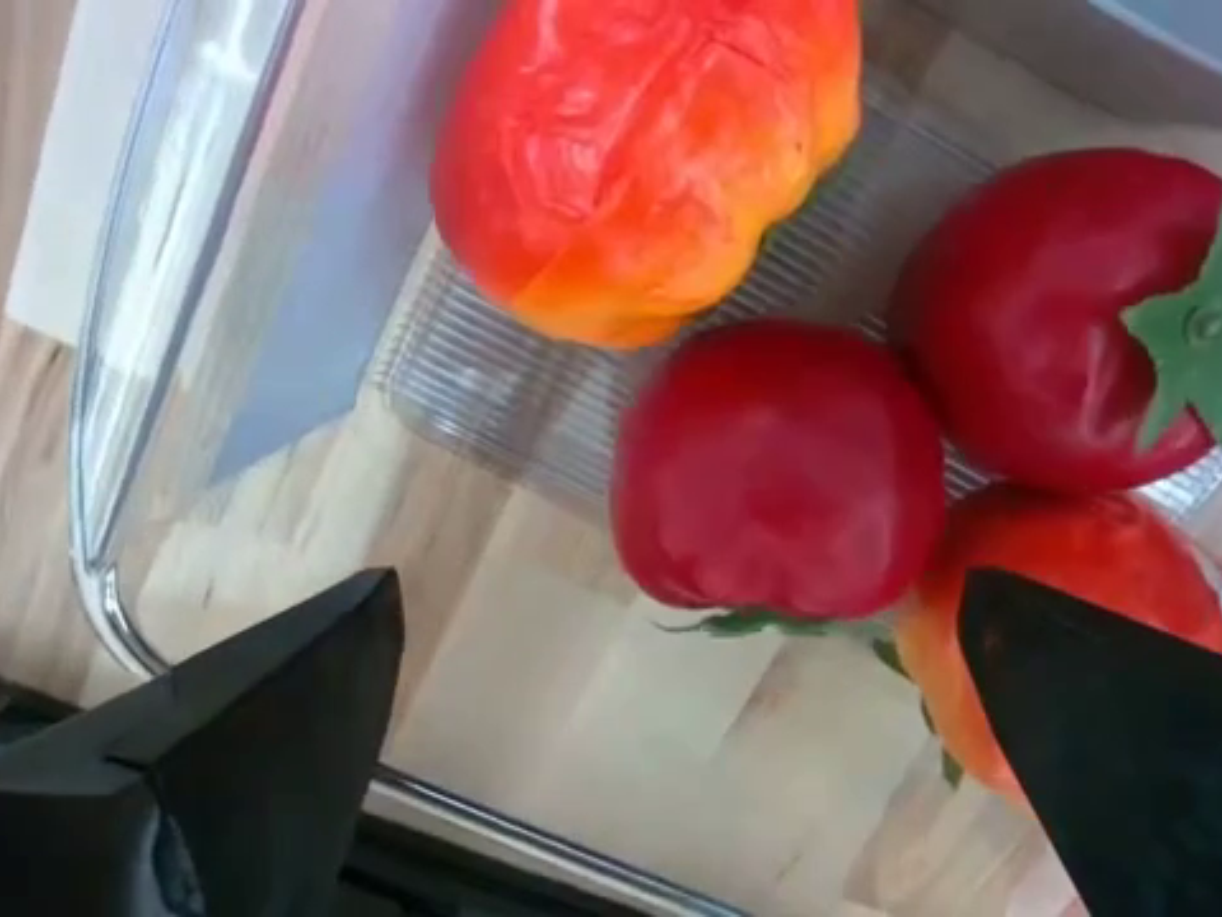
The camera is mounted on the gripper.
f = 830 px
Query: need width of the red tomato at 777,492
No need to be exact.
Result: 0.06 m
